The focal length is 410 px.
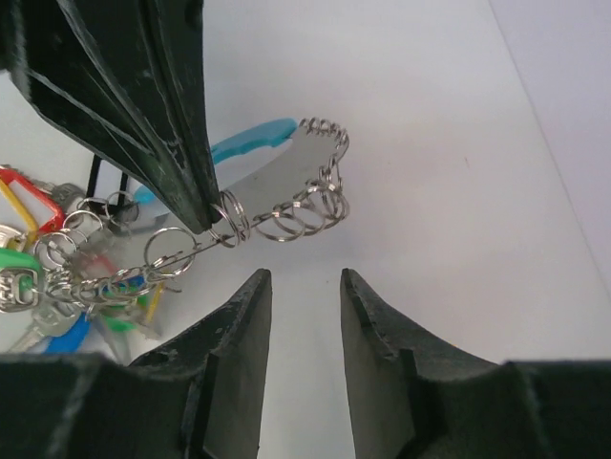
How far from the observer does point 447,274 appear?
14.99 inches

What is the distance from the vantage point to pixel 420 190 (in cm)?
39.7

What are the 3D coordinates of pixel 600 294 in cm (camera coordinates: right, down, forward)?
(35.5, 7.8, 48.6)

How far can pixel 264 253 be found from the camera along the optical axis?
0.302 metres

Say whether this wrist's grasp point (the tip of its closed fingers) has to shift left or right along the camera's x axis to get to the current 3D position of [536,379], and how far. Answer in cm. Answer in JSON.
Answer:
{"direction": "right", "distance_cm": 1.9}

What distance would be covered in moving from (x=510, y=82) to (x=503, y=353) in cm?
35.3

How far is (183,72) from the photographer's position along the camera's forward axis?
13.0cm

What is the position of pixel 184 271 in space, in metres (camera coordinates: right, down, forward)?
(-0.075, 0.026, 0.257)

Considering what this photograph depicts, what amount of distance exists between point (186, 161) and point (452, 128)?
379 millimetres

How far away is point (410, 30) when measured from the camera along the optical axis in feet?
1.539

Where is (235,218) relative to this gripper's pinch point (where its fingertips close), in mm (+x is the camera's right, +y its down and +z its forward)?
(-28, -22, 16)

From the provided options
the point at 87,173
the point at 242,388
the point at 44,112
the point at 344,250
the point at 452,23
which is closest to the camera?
the point at 242,388

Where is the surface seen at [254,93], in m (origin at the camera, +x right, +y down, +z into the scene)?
(-0.042, -0.113, 0.341)

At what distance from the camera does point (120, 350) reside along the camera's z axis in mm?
240

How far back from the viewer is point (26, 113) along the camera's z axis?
0.834 ft

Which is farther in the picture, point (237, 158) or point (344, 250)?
point (344, 250)

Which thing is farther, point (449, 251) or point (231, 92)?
point (449, 251)

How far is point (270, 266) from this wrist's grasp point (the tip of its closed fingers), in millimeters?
154

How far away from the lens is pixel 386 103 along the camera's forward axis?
41.2 cm

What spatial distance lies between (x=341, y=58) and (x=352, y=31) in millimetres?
45

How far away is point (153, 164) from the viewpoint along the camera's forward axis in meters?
0.150

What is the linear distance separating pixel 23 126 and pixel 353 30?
12.43 inches

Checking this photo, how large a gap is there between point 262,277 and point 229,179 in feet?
0.617

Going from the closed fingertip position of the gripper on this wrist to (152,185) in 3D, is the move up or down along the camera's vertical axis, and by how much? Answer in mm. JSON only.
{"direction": "up", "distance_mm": 35}

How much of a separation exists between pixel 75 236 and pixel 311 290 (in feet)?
0.528

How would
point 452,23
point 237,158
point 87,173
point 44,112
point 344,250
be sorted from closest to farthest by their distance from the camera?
point 44,112 → point 87,173 → point 237,158 → point 344,250 → point 452,23

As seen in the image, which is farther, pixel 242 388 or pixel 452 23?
pixel 452 23
